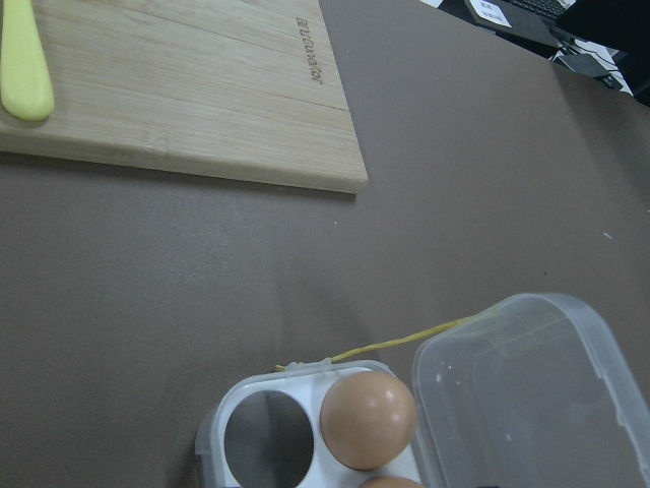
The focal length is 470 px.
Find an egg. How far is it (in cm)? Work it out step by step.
Position in the image: (369, 414)
Opposite edges: (320, 420), (415, 420)
Size in the image = 415 − 320 = 95 px
Actual size ≈ 4.2 cm
Depth = focal length × actual size ÷ size in the image = 470 × 4.2 ÷ 95 = 20.8 cm
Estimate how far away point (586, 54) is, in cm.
94.2
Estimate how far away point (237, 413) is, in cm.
22.6
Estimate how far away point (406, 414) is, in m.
0.204
